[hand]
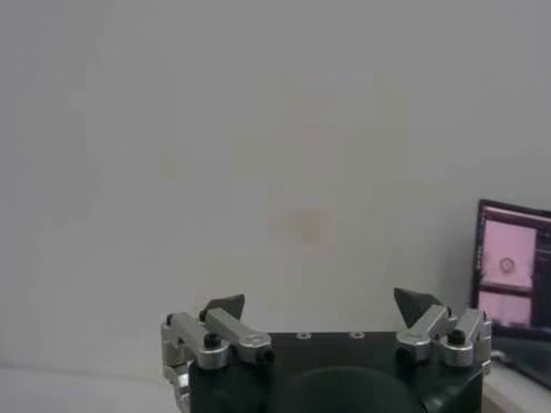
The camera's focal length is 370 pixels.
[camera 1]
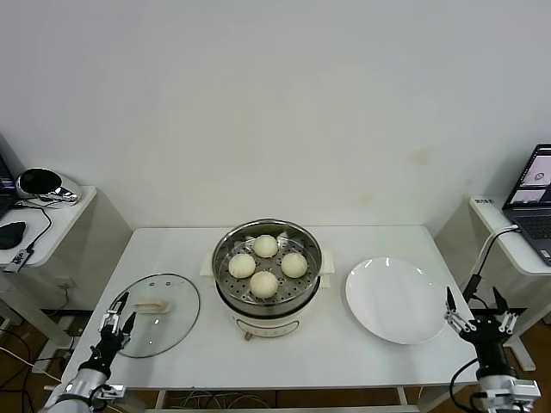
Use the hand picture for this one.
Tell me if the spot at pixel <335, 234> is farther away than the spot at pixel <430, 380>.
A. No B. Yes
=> B.
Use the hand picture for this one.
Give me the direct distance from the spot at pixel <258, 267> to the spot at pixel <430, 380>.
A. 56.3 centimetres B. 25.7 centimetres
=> A.
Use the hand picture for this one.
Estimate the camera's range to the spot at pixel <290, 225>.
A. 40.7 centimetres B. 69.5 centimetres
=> B.
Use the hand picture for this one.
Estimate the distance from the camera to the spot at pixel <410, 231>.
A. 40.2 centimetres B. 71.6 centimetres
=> B.
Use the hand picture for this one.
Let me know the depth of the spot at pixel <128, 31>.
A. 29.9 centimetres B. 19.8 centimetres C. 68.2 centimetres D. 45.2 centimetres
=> C.
